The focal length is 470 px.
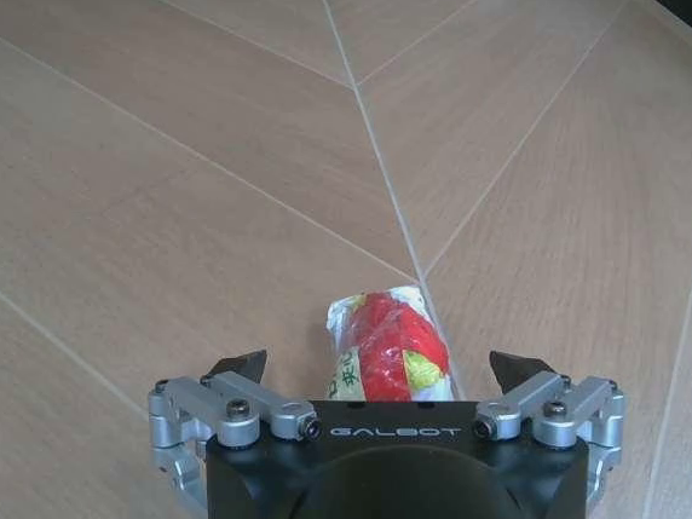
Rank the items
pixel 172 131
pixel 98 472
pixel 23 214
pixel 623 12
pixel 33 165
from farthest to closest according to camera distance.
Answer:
pixel 623 12 → pixel 172 131 → pixel 33 165 → pixel 23 214 → pixel 98 472

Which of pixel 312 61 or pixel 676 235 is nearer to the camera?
pixel 676 235

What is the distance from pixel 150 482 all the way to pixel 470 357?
0.160 meters

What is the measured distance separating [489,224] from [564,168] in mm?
97

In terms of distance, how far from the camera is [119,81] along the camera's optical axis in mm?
366

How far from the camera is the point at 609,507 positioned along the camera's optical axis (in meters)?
0.208

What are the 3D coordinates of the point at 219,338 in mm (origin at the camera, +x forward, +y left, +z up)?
(242, 64, -40)

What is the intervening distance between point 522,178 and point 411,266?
4.98 inches

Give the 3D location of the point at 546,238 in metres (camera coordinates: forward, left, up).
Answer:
(0.307, -0.131, 0.013)

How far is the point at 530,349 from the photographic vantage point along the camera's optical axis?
255mm

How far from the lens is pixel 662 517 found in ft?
0.682

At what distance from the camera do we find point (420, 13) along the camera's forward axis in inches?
19.52

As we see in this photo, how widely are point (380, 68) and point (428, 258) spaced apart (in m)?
0.217

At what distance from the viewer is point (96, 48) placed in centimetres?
39.0

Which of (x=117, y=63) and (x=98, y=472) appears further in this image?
(x=117, y=63)

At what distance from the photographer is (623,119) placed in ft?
1.333

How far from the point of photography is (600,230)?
1.040ft
